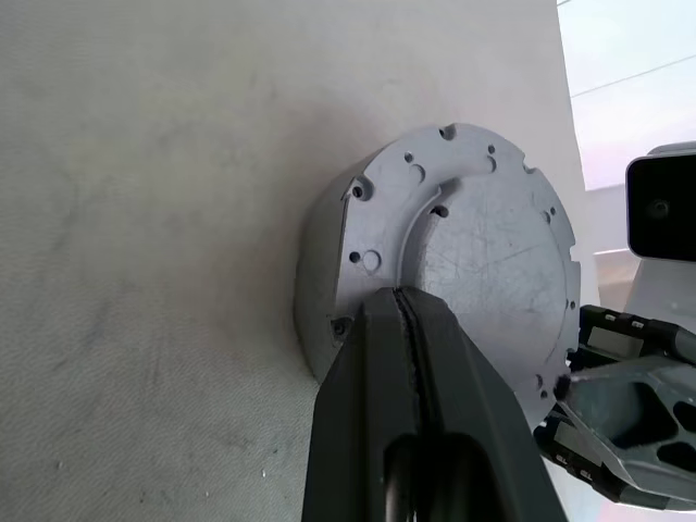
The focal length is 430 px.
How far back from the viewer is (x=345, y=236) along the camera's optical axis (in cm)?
9.9

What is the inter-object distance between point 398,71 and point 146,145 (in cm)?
12.4

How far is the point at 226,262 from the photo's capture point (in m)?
0.112

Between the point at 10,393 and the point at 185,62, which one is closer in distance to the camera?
the point at 10,393

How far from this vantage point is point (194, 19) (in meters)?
0.114

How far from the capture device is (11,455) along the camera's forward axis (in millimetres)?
74

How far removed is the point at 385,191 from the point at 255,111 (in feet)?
0.166

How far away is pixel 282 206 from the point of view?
128 millimetres

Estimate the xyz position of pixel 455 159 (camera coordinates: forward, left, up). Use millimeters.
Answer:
(116, -29, 28)

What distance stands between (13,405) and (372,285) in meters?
0.073

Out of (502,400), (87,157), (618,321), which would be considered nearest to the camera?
(502,400)

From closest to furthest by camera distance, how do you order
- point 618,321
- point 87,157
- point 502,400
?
point 502,400, point 87,157, point 618,321

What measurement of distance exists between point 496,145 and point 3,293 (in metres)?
0.122

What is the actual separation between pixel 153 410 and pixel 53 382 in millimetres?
21

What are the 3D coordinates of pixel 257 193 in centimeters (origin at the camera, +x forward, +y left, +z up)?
(12.2, 2.6, 2.0)

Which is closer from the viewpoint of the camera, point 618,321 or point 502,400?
point 502,400

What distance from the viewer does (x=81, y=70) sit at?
90 mm

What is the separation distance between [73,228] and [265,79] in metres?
0.074

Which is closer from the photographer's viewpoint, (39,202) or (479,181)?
(39,202)

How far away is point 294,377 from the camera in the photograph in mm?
122

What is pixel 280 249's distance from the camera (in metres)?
0.125

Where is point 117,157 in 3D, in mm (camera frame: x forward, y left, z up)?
(94, 51, 24)

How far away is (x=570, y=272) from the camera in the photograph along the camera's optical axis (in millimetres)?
132
